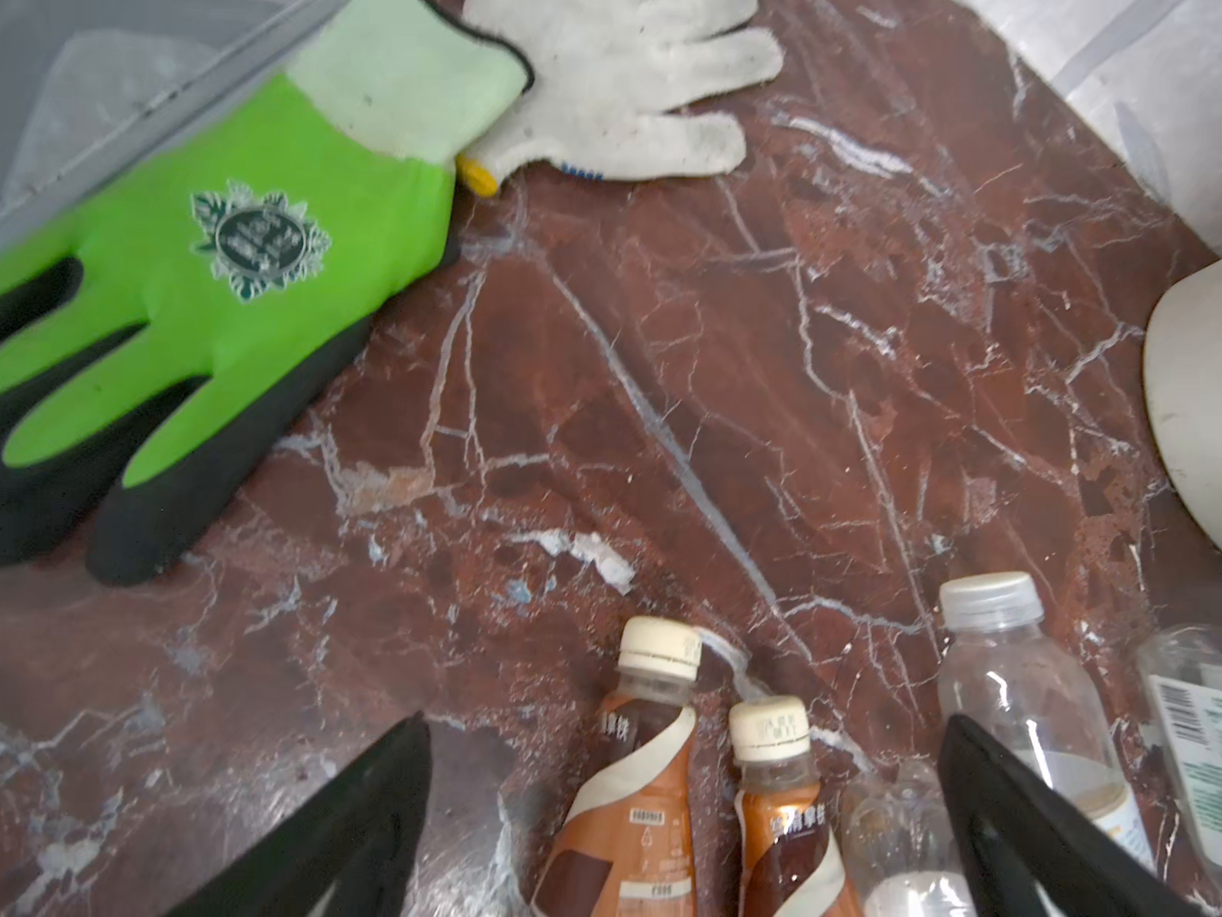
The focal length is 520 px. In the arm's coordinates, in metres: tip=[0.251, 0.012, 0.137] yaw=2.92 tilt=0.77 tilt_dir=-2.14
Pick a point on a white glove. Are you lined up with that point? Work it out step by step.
White glove: pixel (627, 59)
Spot straight below the gripper: (579, 665)
Error right in the image ≈ 0.010 m
Error up in the image ≈ 0.282 m
Image right, in the arm's axes = (cos(yaw), sin(yaw)) = (cos(2.92), sin(2.92)) = (-0.976, 0.220)
Image up, in the arm's axes = (-sin(yaw), cos(yaw)) = (-0.220, -0.976)
Move = error right × image right + error up × image up = 0.010 × (-0.976, 0.220) + 0.282 × (-0.220, -0.976) = (-0.072, -0.273) m
Target = tip + move = (0.251, 0.012) + (-0.072, -0.273) = (0.179, -0.261) m
Length of the move = √((-0.072)² + (-0.273)²) = 0.282 m
Lined up (within 0.02 m)? 0.282 ≥ 0.02, so no
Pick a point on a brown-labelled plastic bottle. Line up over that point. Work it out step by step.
Brown-labelled plastic bottle: pixel (622, 867)
Spot straight below the gripper: (579, 665)
Error right in the image ≈ 0.010 m
Error up in the image ≈ -0.052 m
Image right, in the arm's axes = (cos(yaw), sin(yaw)) = (cos(2.92), sin(2.92)) = (-0.976, 0.220)
Image up, in the arm's axes = (-sin(yaw), cos(yaw)) = (-0.220, -0.976)
Move = error right × image right + error up × image up = 0.010 × (-0.976, 0.220) + (-0.052) × (-0.220, -0.976) = (0.002, 0.053) m
Target = tip + move = (0.251, 0.012) + (0.002, 0.053) = (0.253, 0.065) m
Length of the move = √(0.002² + 0.053²) = 0.053 m
Lined up already (within 0.02 m)? 0.053 ≥ 0.02, so no
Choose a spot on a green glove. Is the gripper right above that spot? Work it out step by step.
Green glove: pixel (153, 335)
Spot straight below the gripper: (579, 665)
Error right in the image ≈ -0.151 m
Error up in the image ≈ 0.106 m
Image right, in the arm's axes = (cos(yaw), sin(yaw)) = (cos(2.92), sin(2.92)) = (-0.976, 0.220)
Image up, in the arm's axes = (-sin(yaw), cos(yaw)) = (-0.220, -0.976)
Move = error right × image right + error up × image up = -0.151 × (-0.976, 0.220) + 0.106 × (-0.220, -0.976) = (0.124, -0.137) m
Target = tip + move = (0.251, 0.012) + (0.124, -0.137) = (0.375, -0.125) m
Length of the move = √(0.124² + (-0.137)²) = 0.185 m
Lined up (within 0.02 m)? 0.185 ≥ 0.02, so no
